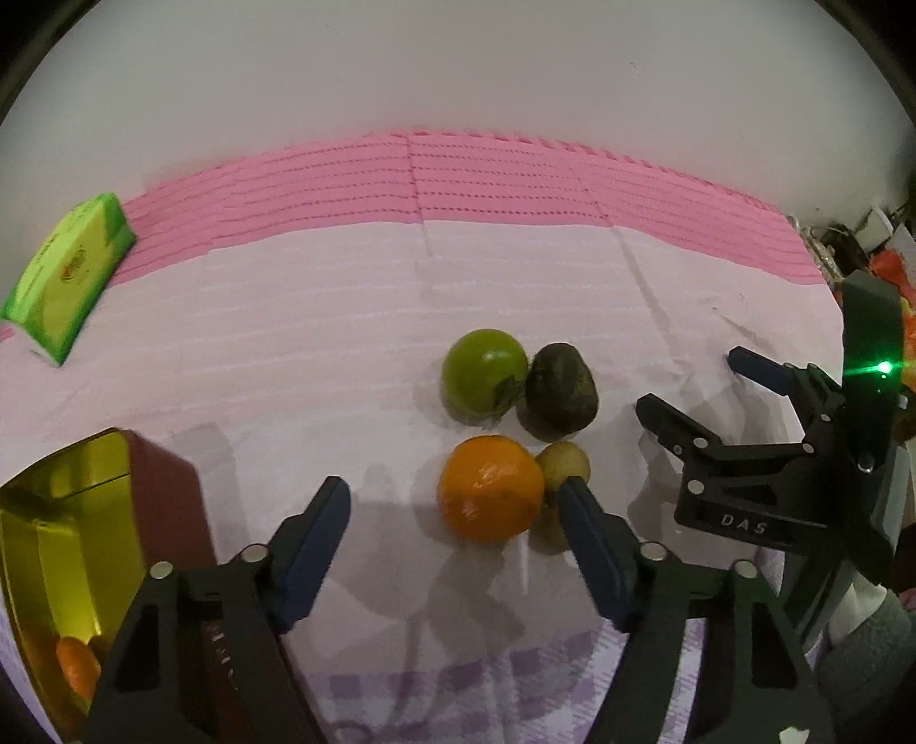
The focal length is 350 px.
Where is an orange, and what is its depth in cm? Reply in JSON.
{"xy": [490, 487], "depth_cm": 11.7}
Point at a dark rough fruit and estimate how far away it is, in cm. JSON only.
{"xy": [561, 390], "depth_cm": 13.9}
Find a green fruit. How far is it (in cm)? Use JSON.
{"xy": [484, 367], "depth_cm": 13.6}
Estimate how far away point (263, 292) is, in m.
0.179
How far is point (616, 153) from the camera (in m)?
0.307
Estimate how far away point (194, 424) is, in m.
0.142
